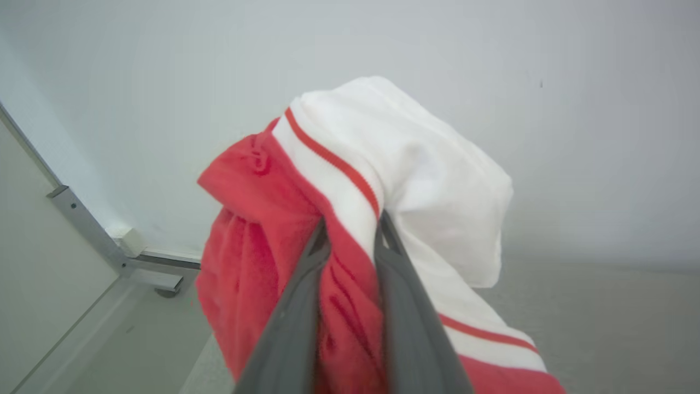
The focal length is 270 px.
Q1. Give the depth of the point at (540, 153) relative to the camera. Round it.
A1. The camera sees the point at (540, 153) at a depth of 44 cm.

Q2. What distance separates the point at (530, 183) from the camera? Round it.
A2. The point at (530, 183) has a depth from the camera of 48 cm.

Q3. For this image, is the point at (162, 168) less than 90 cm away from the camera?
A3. Yes.

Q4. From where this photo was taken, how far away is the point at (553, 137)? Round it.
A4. From the lens, the point at (553, 137) is about 42 cm away.

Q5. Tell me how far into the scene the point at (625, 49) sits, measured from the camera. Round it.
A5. Along the camera's viewing axis, the point at (625, 49) is 34 cm out.

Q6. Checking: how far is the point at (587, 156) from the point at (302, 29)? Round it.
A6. The segment joining the point at (587, 156) and the point at (302, 29) has a length of 51 cm.

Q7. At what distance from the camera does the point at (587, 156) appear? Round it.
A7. The point at (587, 156) sits 43 cm from the camera.

